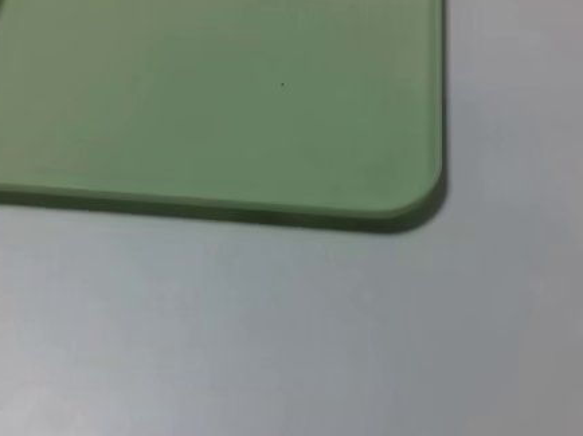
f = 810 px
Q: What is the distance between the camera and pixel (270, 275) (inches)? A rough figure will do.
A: Around 15 inches.
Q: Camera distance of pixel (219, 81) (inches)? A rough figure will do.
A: Around 18 inches.
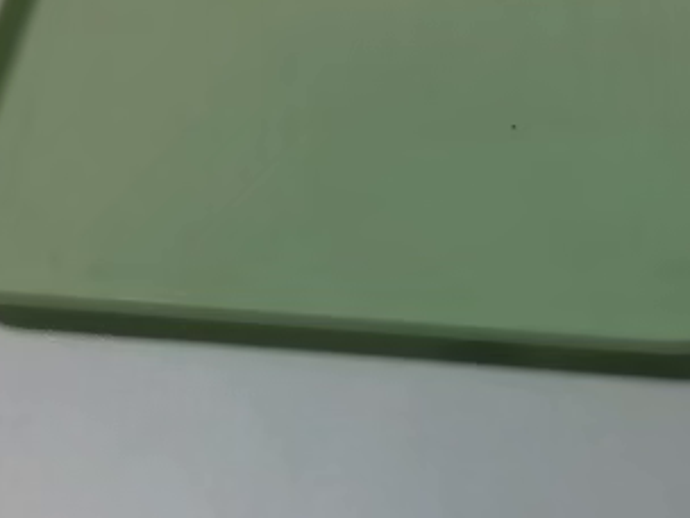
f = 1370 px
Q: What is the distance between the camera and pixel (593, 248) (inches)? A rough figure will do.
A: Around 16 inches.
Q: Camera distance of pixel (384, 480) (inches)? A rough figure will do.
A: Around 15 inches.
